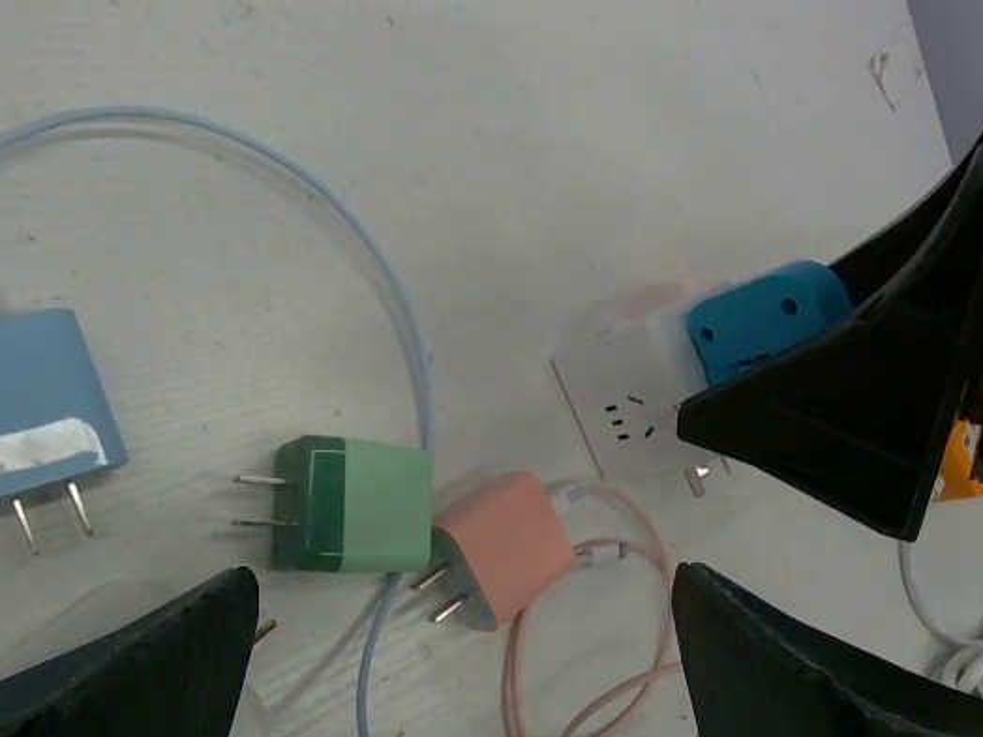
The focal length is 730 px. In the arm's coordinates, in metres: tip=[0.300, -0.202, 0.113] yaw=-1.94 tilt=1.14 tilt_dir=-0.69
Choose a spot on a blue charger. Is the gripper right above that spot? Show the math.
Blue charger: at (4, 404)
Going straight down, the gripper lands at: (295, 585)
Offset right in the image ≈ -0.082 m
Offset up in the image ≈ 0.041 m
Image right, in the arm's axes = (cos(yaw), sin(yaw)) = (cos(-1.94), sin(-1.94)) = (-0.361, -0.933)
Image up, in the arm's axes = (-sin(yaw), cos(yaw)) = (0.933, -0.361)
Move = offset right · image right + offset up · image up = -0.082 · (-0.361, -0.933) + 0.041 · (0.933, -0.361) = (0.068, 0.062) m
Goal = tip + move = (0.300, -0.202) + (0.068, 0.062) = (0.368, -0.140) m
Length of the move = √(0.068² + 0.062²) = 0.092 m
Lined up (within 0.02 m)? 0.092 ≥ 0.02, so no
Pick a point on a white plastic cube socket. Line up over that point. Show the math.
White plastic cube socket: at (627, 370)
Going straight down, the gripper lands at: (295, 585)
Offset right in the image ≈ 0.117 m
Offset up in the image ≈ 0.084 m
Image right, in the arm's axes = (cos(yaw), sin(yaw)) = (cos(-1.94), sin(-1.94)) = (-0.361, -0.933)
Image up, in the arm's axes = (-sin(yaw), cos(yaw)) = (0.933, -0.361)
Move = offset right · image right + offset up · image up = 0.117 · (-0.361, -0.933) + 0.084 · (0.933, -0.361) = (0.036, -0.139) m
Goal = tip + move = (0.300, -0.202) + (0.036, -0.139) = (0.336, -0.341) m
Length of the move = √(0.036² + (-0.139)²) = 0.144 m
Lined up before moving (within 0.02 m)? 0.144 ≥ 0.02, so no
